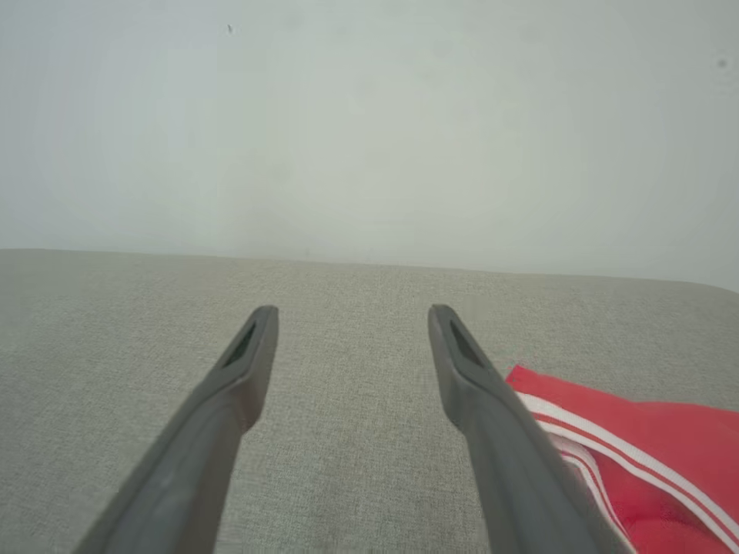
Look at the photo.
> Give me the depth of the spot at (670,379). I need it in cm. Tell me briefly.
I'd estimate 26.0 centimeters.
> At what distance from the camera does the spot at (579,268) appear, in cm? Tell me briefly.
52.7 centimeters, roughly.
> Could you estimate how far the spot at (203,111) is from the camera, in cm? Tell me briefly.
50.0 centimeters.
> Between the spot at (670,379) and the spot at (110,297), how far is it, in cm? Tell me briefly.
That's roughly 46.6 centimeters.
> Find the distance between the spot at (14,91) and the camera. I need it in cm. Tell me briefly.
Maybe 52.8 centimeters.
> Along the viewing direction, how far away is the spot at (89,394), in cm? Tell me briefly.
Roughly 24.7 centimeters.
